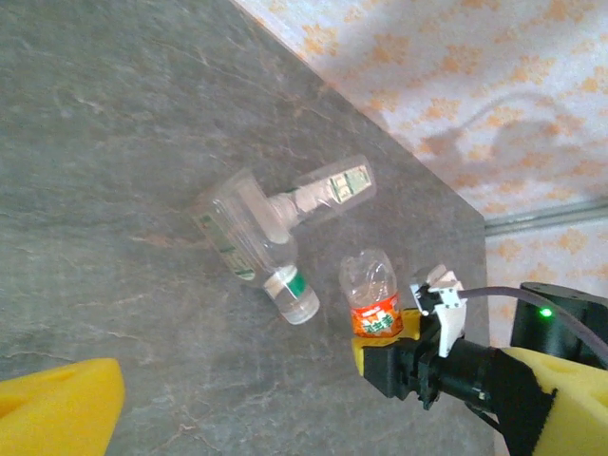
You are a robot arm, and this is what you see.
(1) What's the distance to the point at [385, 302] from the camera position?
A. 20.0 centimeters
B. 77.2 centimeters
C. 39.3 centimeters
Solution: C
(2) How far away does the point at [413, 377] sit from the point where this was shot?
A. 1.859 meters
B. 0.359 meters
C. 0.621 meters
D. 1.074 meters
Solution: B
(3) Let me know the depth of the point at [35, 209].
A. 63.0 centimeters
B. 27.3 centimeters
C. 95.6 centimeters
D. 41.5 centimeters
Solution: B
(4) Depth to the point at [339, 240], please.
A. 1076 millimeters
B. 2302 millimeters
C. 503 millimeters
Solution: C
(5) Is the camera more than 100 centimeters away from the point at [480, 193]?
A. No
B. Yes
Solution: A
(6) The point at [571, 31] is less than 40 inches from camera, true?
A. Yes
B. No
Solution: A
